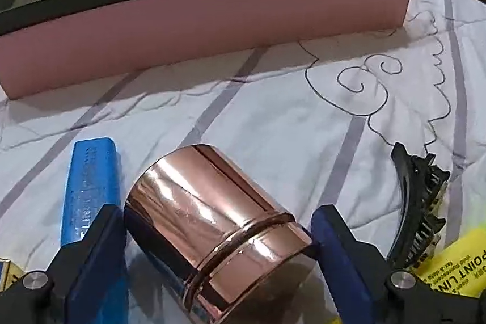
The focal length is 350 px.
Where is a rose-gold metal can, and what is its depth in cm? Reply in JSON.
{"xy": [220, 237], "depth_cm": 8.8}
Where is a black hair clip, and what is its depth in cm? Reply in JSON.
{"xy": [417, 200], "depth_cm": 11.6}
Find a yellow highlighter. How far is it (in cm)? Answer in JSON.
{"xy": [468, 263], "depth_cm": 9.5}
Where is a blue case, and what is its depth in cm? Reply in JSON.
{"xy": [93, 184], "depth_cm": 13.5}
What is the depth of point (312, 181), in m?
0.142
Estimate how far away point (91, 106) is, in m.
0.182
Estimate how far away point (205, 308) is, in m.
0.081
